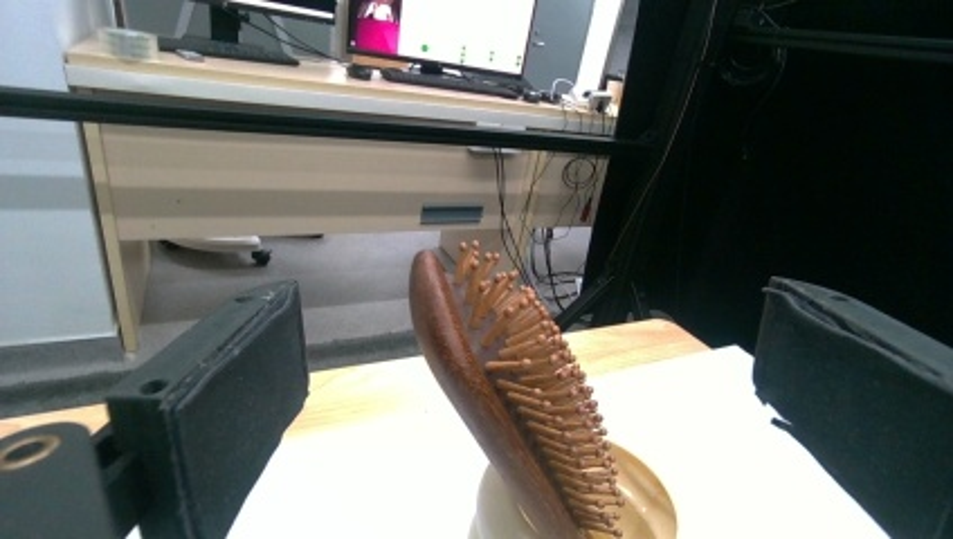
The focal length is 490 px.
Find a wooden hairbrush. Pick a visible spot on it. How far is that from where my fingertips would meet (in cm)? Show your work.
Where the fingertips would meet: at (519, 301), depth ~ 11.4 cm
Wooden hairbrush: at (506, 373), depth ~ 14.4 cm
Ahead = object depth - fingertip depth = 14.4 - 11.4 = 3.0 cm
Right of the fingertips ~ -0.1 cm
Down from the fingertips ~ 2.3 cm
Straight-line distance = sqrt(ahead**2 + right**2 + down**2) = sqrt(3.0**2 + (-0.1)**2 + 2.3**2) = 3.8 cm
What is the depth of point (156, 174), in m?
1.151
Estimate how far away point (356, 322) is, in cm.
160.7
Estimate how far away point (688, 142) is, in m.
1.332
